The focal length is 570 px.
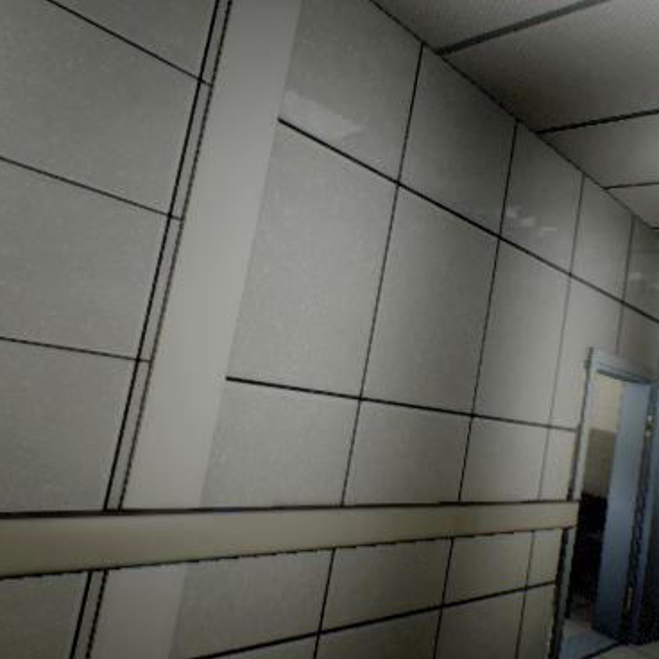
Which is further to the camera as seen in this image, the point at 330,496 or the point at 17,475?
the point at 330,496

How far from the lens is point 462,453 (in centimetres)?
323

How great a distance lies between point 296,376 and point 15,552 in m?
1.15

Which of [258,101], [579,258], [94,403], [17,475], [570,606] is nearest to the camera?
[17,475]

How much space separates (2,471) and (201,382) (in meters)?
0.67

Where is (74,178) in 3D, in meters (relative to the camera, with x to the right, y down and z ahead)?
(-0.77, -0.45, 1.61)

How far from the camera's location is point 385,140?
8.47 ft

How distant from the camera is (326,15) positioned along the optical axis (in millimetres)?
2262

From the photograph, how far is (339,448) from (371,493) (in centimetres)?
33

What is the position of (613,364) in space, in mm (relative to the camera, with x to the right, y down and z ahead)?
(2051, 233, 4489)

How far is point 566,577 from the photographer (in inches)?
165

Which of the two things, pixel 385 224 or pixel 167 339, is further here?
pixel 385 224

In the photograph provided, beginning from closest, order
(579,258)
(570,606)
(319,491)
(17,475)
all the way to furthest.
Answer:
(17,475)
(319,491)
(579,258)
(570,606)

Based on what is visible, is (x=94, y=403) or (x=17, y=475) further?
(x=94, y=403)

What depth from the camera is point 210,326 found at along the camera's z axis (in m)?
1.98

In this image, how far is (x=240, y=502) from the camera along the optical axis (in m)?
2.19

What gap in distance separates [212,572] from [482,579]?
1.93m

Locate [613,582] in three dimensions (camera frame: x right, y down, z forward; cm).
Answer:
(225, 202, 508)

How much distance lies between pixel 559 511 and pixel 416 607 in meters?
1.43

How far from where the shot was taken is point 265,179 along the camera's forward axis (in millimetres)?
2125

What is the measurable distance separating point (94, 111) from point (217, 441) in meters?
1.20

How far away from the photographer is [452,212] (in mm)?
2984

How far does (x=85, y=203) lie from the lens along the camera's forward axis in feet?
5.40
